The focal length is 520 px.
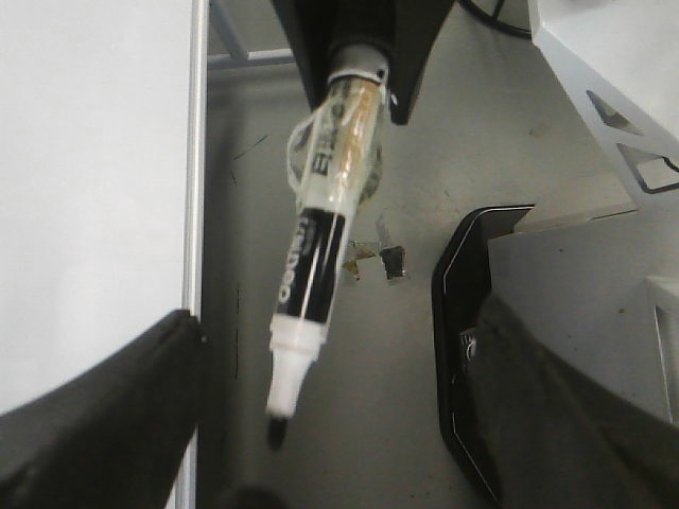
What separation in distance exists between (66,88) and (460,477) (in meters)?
0.935

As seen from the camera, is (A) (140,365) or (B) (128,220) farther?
(B) (128,220)

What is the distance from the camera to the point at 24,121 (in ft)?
1.122

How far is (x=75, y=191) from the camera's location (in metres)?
0.363

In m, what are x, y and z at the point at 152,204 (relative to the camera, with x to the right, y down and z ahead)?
(-0.149, -0.021, 0.413)

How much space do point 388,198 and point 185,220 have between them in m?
0.726

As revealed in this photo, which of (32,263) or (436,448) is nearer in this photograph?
(32,263)

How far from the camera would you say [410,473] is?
1000 mm

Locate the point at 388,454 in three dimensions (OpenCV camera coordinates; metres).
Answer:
(0.094, 0.433, 1.012)

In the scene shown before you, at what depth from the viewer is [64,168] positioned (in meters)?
0.359

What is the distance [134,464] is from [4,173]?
1.014ft

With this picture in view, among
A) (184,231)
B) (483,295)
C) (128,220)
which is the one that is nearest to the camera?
(128,220)

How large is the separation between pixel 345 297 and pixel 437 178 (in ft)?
1.057

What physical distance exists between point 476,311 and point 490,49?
0.617 m

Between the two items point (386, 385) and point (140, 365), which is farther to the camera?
point (386, 385)

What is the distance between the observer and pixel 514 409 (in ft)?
0.311

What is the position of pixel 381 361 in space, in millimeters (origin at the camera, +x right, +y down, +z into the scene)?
(83, 263, 1051)

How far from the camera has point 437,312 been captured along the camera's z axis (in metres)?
1.001

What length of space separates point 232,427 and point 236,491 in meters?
0.118

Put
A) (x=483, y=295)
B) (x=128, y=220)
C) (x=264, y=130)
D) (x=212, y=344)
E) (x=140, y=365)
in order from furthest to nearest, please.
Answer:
(x=264, y=130)
(x=212, y=344)
(x=483, y=295)
(x=128, y=220)
(x=140, y=365)

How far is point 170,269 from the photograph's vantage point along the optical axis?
419 millimetres

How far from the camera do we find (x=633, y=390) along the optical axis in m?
0.526

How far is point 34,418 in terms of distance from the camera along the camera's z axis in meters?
0.071
